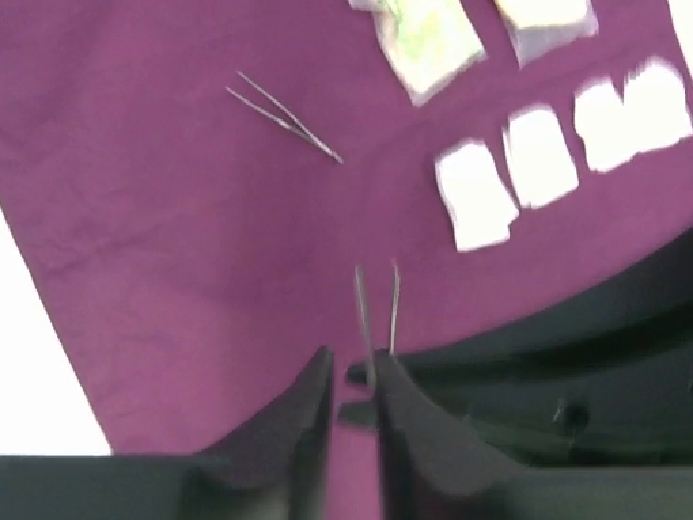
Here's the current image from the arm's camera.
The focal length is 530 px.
**Question:** Is the tweezers at [291, 122] left or right of the gripper, and by how much?
Options: 5 cm left | 5 cm right
**Answer:** 5 cm left

**Question:** Is the purple cloth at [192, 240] left or right of the gripper, and by how much?
Options: 12 cm left | 12 cm right
**Answer:** 12 cm left

**Question:** If the end effector travels 13 cm straight along where it's pointed, does it stop short of the tweezers at [291, 122]?
Options: Yes | No
**Answer:** Yes

**Question:** how far till the fingertips are even with the purple cloth
Options: 19 cm | 76 cm | 38 cm
**Answer:** 19 cm

